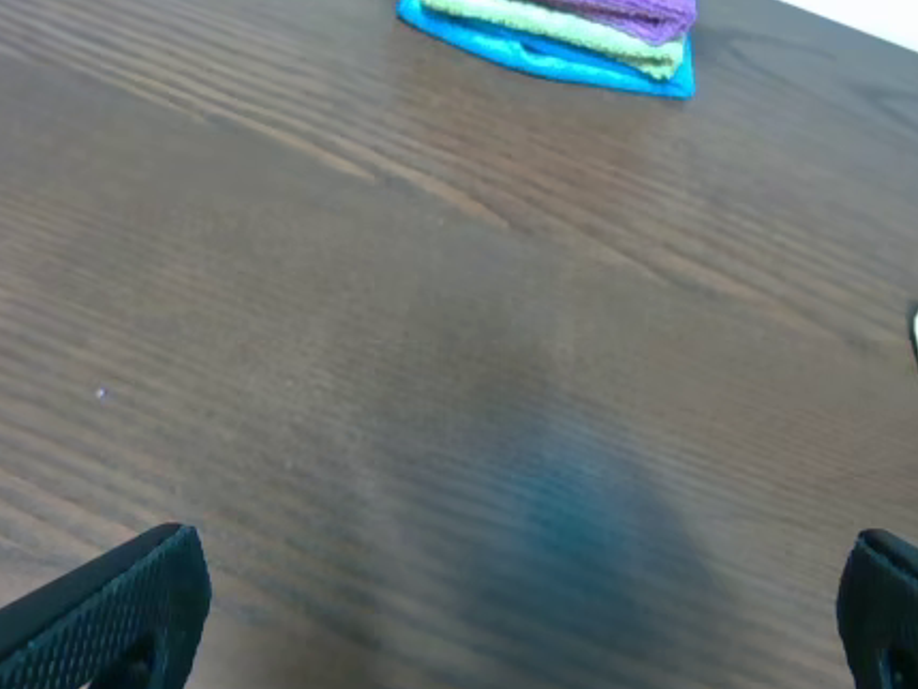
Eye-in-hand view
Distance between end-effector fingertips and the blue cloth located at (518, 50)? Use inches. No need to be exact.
13in

